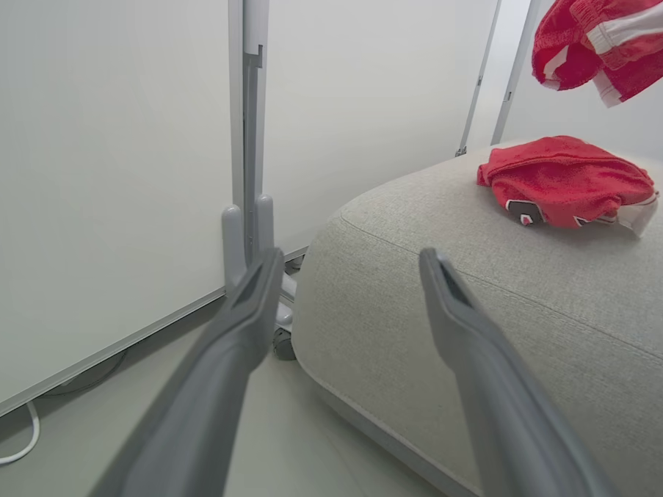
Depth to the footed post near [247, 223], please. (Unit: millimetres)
715 mm
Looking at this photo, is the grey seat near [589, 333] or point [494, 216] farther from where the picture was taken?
Point [494, 216]
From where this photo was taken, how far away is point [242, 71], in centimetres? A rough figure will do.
58 cm
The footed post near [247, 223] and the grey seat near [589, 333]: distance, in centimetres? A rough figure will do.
59 cm
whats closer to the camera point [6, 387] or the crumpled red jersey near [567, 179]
The crumpled red jersey near [567, 179]
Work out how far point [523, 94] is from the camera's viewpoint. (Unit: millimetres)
1239 mm
